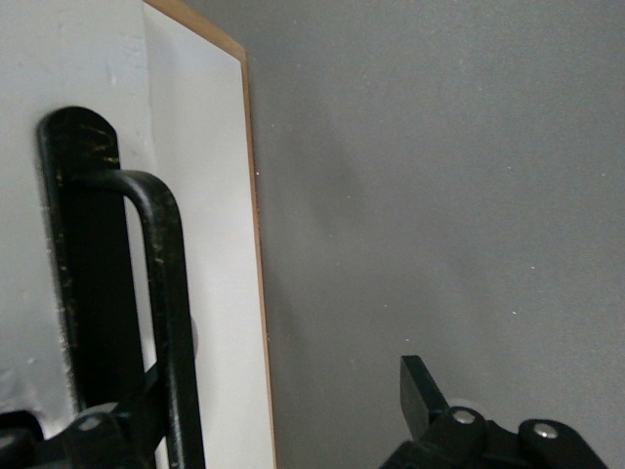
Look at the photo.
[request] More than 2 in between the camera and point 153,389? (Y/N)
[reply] Y.
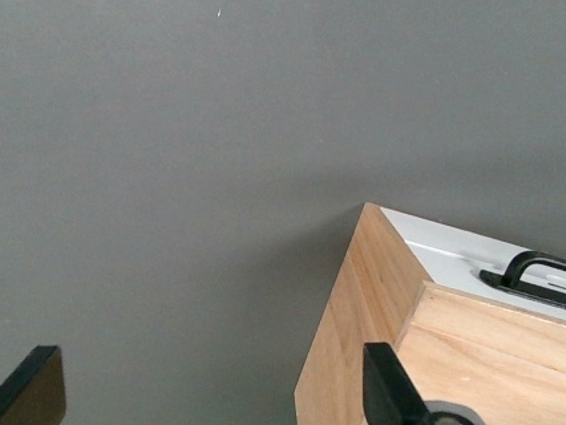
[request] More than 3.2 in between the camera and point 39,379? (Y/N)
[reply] Y.
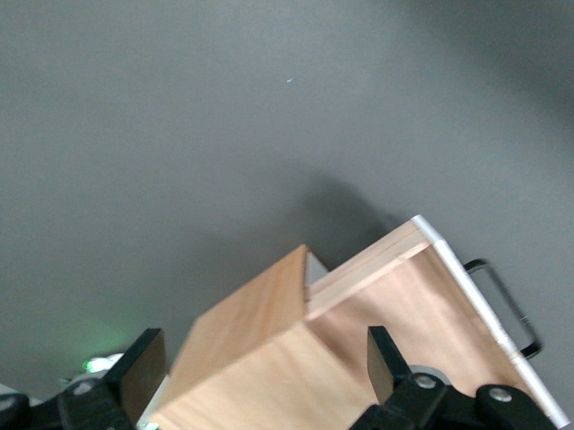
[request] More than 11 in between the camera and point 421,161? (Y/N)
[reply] Y.
